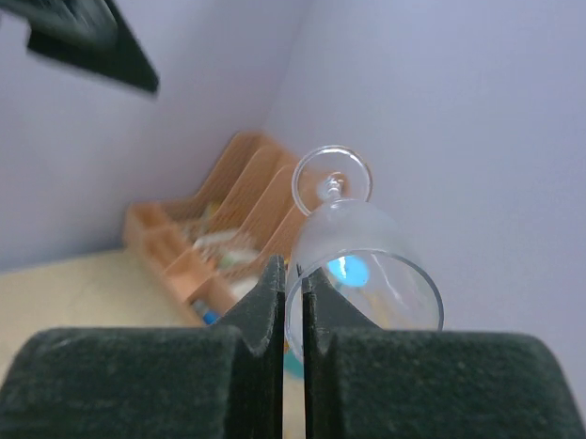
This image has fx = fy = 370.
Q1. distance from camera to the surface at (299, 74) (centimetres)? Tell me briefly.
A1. The surface at (299, 74) is at a depth of 85.8 cm.

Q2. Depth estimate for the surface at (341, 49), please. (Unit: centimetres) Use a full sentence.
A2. The range from the camera to the surface at (341, 49) is 77.8 cm.

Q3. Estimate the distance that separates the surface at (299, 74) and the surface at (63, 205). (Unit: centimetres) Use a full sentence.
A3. The segment joining the surface at (299, 74) and the surface at (63, 205) has a length of 56.8 cm.

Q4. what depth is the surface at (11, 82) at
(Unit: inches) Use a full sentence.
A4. From where the picture was taken, the surface at (11, 82) is about 21.0 in away.

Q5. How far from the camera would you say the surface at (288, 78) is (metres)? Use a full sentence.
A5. From the lens, the surface at (288, 78) is about 0.880 m away.

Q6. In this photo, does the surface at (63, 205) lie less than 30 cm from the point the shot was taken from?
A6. No

